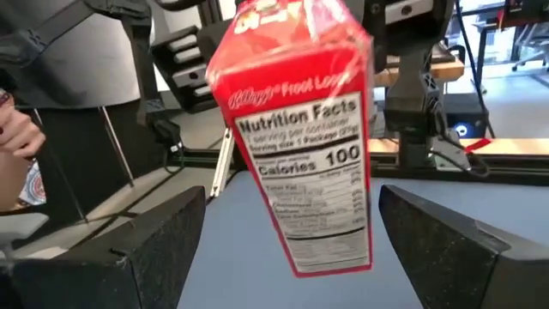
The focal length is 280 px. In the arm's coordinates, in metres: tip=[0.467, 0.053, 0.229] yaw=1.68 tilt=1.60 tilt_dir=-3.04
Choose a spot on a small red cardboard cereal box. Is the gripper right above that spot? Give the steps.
Small red cardboard cereal box: at (288, 73)
Spot straight below the gripper: (300, 214)
Offset right in the picture ≈ 0.000 m
Offset up in the picture ≈ -0.021 m (measured in the arm's xy plane; from this camera angle, the point appears above the landing spot)
Picture right, in the arm's axes = (cos(yaw), sin(yaw)) = (cos(1.68), sin(1.68)) = (-0.109, 0.994)
Picture up, in the arm's axes = (-sin(yaw), cos(yaw)) = (-0.994, -0.109)
Move = offset right * picture right + offset up * picture up = 0.000 * (-0.109, 0.994) + (-0.021) * (-0.994, -0.109) = (0.021, 0.002) m
New position = tip + move = (0.467, 0.053) + (0.021, 0.002) = (0.488, 0.055) m
Distance to move = sqrt(0.021^2 + 0.002^2) = 0.021 m
Lined up (within 0.02 m)? 0.021 >= 0.02, so no
